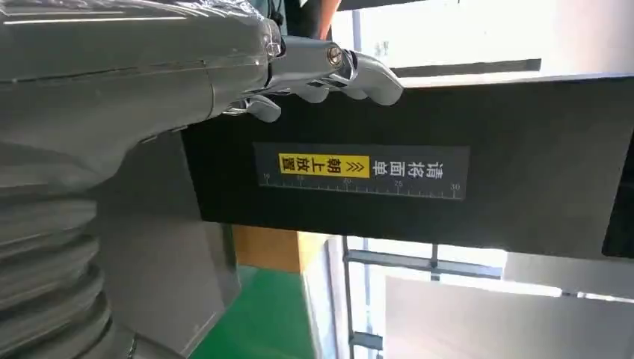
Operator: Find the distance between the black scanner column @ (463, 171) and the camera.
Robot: 23.6 cm
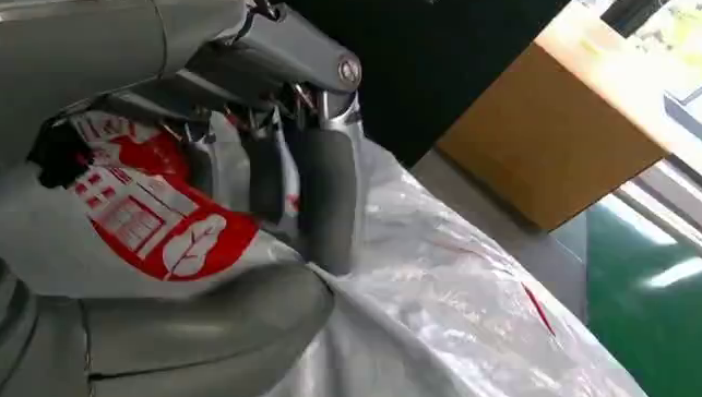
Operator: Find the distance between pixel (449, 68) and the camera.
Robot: 23.7 cm
